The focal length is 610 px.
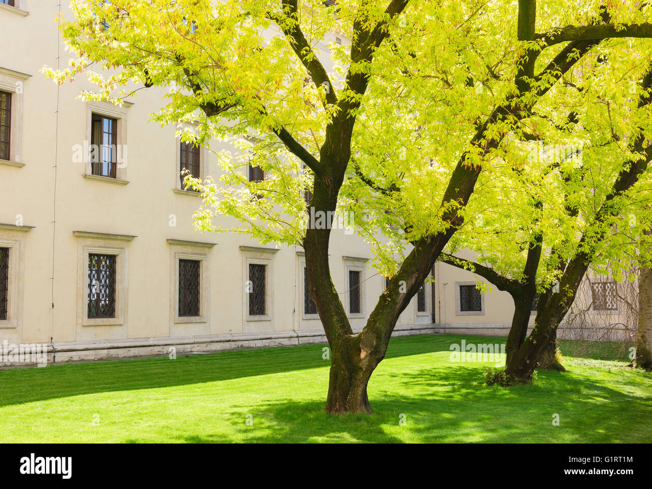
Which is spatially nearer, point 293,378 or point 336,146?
point 336,146

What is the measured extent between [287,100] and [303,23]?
102 inches

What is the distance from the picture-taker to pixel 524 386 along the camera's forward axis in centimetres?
1521

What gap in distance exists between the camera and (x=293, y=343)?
26.7m

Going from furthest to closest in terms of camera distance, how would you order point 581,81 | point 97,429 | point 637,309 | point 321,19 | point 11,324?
1. point 637,309
2. point 11,324
3. point 581,81
4. point 321,19
5. point 97,429

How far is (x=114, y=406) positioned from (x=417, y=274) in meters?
5.95

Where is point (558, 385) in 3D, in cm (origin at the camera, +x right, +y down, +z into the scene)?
(601, 364, 1578)

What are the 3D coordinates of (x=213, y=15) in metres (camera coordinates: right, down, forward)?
(-1.76, -3.61, 9.61)

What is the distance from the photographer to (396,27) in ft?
32.9

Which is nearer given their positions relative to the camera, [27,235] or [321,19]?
[321,19]

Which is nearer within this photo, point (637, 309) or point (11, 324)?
point (11, 324)

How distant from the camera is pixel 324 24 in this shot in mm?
11438

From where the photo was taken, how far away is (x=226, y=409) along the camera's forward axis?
11345mm

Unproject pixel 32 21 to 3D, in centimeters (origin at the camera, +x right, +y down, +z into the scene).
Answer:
(-868, -660, 1807)

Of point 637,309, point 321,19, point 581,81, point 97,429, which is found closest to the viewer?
point 97,429

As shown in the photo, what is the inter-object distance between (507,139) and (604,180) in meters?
5.24

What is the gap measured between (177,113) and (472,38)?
5.71m

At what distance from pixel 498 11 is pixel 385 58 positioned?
3909mm

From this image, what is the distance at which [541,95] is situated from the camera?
10684 millimetres

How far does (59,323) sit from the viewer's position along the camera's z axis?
58.9 ft

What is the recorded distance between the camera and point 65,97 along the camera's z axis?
18835 millimetres

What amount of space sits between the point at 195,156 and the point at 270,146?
11504 millimetres

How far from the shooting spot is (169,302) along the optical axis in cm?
2163
